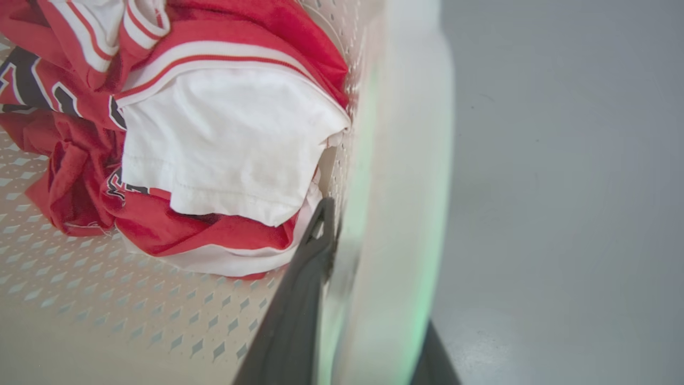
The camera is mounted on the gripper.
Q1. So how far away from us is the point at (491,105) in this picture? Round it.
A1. 20 cm

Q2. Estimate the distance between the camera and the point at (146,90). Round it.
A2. 17 cm

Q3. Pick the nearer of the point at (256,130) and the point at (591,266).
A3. the point at (256,130)

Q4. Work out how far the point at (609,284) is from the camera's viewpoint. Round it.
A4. 23 cm

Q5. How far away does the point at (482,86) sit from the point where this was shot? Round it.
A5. 20 cm

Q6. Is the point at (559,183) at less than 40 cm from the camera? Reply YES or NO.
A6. YES

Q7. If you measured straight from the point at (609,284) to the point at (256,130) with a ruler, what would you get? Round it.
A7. 33 cm

